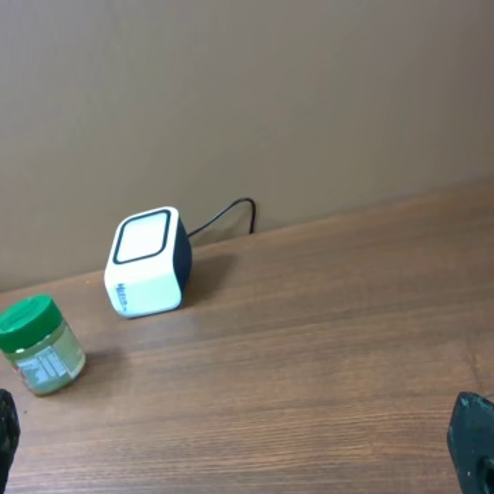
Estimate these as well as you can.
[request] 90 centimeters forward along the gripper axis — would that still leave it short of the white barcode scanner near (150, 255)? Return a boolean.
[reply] false
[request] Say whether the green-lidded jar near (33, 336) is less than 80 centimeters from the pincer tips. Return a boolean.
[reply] true
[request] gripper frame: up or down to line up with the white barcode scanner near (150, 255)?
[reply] down
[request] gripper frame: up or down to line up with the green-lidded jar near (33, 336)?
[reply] down
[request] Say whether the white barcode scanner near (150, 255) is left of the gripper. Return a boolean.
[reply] true
